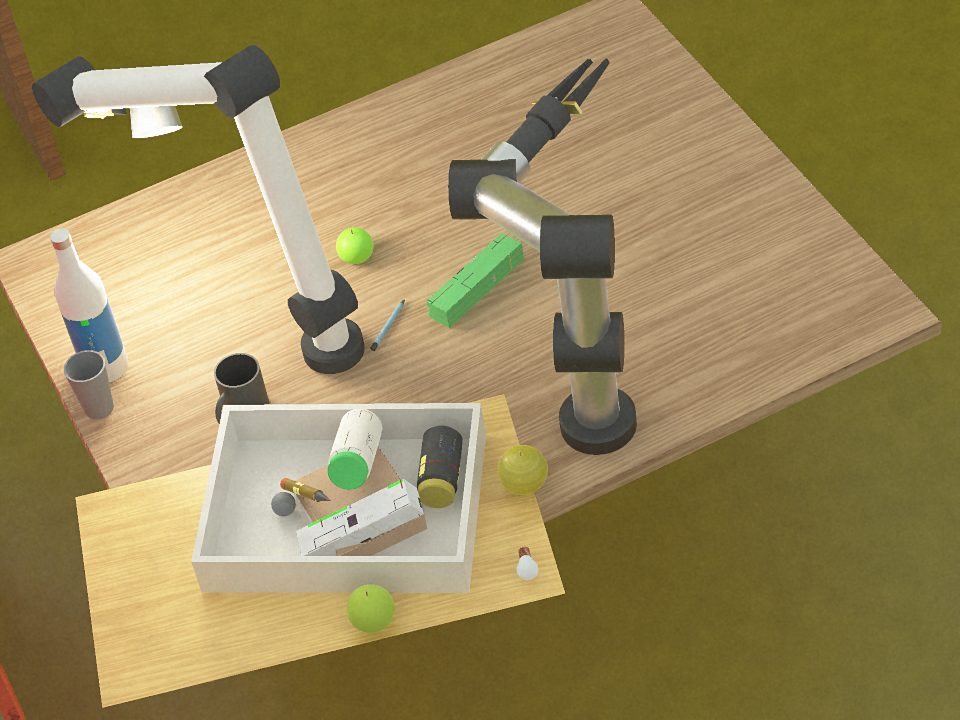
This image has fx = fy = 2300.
Camera distance of the ball @ x=283, y=504 in feet? Tell me briefly.
Measured from the camera, the ball @ x=283, y=504 is 11.3 feet away.

Depth estimate for point x=579, y=19, please. (Unit: feet) Tell me briefly.
Point x=579, y=19 sits 13.7 feet from the camera.

Now determine: point x=323, y=39 or point x=917, y=458, which is farther from the camera? Answer in a sentence.
In terms of distance to the camera, between point x=323, y=39 and point x=917, y=458 the larger belongs to point x=323, y=39.

In the actual world, the box @ x=475, y=280 is how far from point x=358, y=524 in feet? Answer in a sentence.
Measured point to point, the box @ x=475, y=280 and point x=358, y=524 are 1.8 feet apart.

How far is point x=571, y=420 from where the picture was taken in feet? Use a full sentence.
The distance between the camera and point x=571, y=420 comes out to 11.5 feet.

